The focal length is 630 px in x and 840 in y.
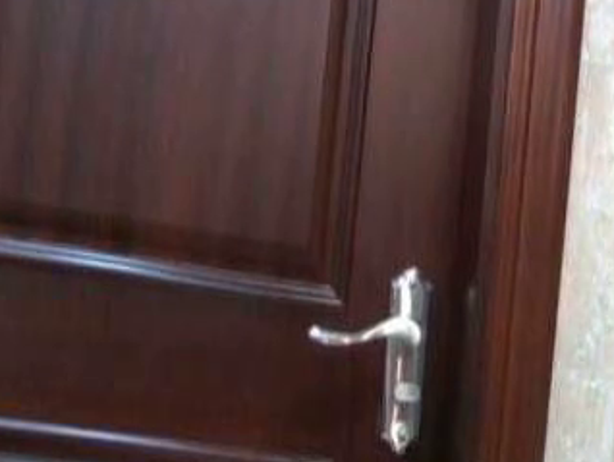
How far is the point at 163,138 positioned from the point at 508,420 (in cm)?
41.2

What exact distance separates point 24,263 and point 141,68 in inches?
7.52

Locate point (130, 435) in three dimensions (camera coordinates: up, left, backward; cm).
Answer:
(-16.1, 18.1, -67.7)

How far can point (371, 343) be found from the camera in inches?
26.31

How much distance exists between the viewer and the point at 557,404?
1.855ft

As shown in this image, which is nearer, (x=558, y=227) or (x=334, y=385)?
(x=558, y=227)

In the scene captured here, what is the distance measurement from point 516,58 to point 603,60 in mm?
89

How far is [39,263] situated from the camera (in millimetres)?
686

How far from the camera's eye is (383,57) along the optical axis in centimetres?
68.5

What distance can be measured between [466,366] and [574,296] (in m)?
0.115

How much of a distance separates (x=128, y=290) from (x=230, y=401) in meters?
0.135

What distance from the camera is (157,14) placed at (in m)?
0.696

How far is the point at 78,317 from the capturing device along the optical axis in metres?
0.684

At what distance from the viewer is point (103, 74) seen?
69.5 centimetres

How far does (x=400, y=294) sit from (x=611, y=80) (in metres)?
0.265

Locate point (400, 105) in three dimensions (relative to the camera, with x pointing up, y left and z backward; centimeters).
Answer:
(10.1, -10.3, -68.2)

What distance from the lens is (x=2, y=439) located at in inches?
26.83

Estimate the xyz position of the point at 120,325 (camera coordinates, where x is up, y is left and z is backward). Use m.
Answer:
(-0.075, 0.190, -0.682)

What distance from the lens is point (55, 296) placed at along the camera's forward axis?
2.248 ft

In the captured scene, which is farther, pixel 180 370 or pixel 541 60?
pixel 180 370
